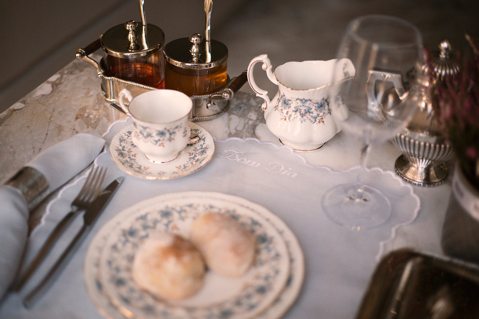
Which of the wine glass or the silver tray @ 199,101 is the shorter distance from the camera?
the wine glass
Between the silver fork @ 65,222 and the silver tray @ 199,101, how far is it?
0.231 metres
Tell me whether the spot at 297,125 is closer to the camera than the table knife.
no
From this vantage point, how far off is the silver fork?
0.515 metres
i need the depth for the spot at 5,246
0.480 metres
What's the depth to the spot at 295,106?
0.612 metres
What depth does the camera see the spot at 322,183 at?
0.587 metres
